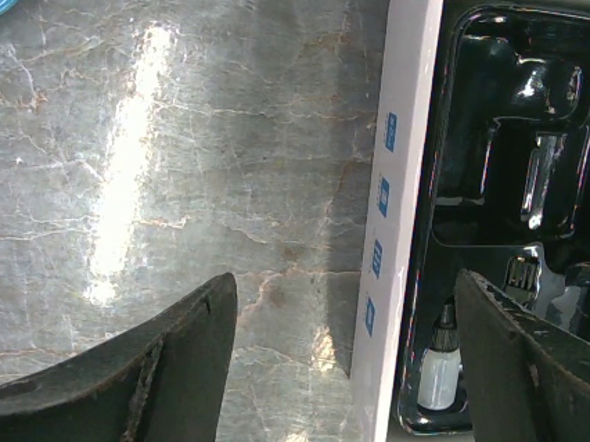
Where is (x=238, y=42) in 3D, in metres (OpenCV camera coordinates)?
(-0.024, -0.079, 0.243)

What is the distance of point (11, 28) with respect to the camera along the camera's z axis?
9.16 inches

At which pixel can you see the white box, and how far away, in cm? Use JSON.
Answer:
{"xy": [392, 229], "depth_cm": 22.1}

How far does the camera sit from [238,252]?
274 millimetres

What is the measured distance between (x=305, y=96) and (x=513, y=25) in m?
0.097

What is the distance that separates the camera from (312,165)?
0.264 metres

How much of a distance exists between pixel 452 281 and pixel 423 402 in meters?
0.062

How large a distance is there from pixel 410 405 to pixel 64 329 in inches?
6.74

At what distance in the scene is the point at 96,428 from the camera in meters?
0.071

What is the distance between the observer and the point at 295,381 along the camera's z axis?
301 millimetres

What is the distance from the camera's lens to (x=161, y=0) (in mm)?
234

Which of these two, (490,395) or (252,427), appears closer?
(490,395)

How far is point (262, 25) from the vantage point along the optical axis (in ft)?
0.792

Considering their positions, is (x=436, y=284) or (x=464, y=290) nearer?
(x=464, y=290)

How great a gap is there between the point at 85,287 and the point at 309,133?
130mm

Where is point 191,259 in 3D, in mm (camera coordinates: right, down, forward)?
(-50, 19, 272)

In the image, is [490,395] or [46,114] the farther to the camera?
[46,114]

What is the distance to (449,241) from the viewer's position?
0.229m
